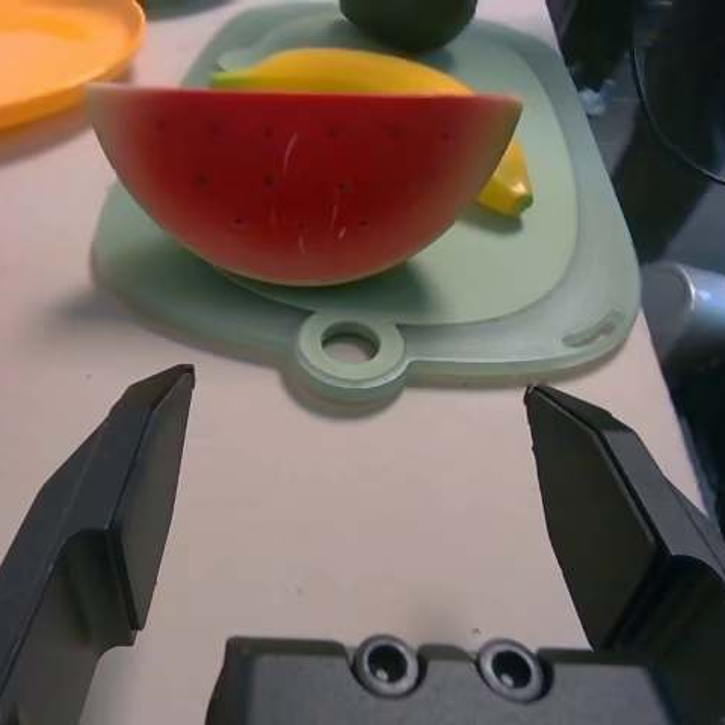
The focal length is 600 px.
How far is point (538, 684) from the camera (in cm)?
5.9
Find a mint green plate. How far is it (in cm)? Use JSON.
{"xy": [529, 298], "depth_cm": 21.7}
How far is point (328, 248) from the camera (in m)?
0.199
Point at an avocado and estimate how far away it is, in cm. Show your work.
Pixel: (416, 26)
Edge pixels: (357, 26), (465, 26)
Apparent size = 465 − 357 = 108 px
Real size ≈ 6.7 cm
Depth = focal length × real size ÷ apparent size = 600 × 6.7 ÷ 108 = 37.2 cm
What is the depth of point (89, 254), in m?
0.236
